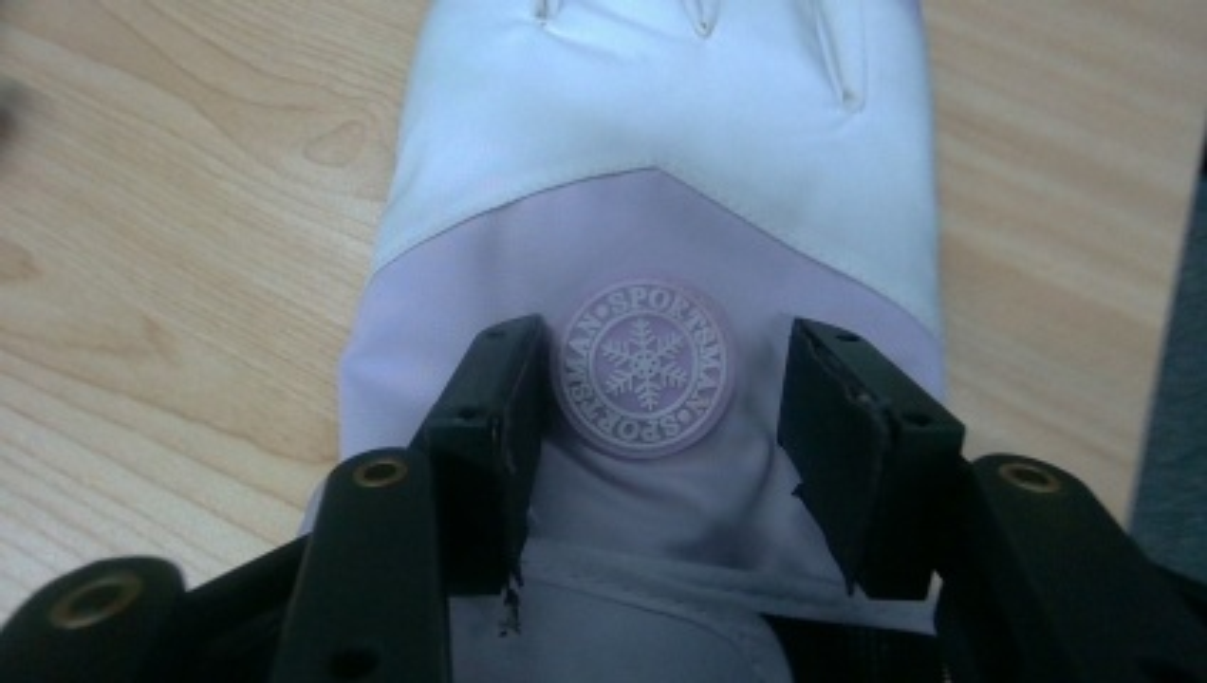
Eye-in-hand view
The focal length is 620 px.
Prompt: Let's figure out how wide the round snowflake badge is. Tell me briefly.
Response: About 26 mm across.

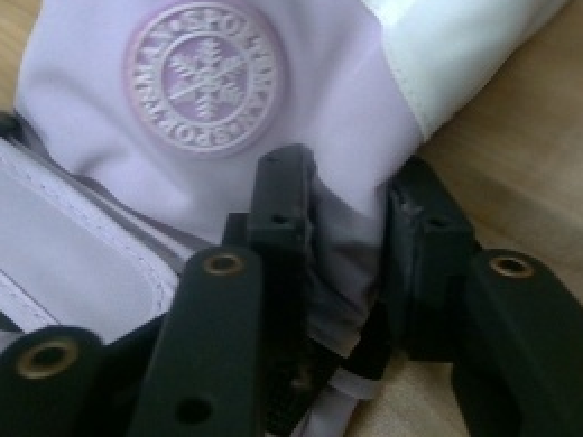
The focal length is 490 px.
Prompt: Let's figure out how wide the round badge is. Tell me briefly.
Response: About 30 mm across.

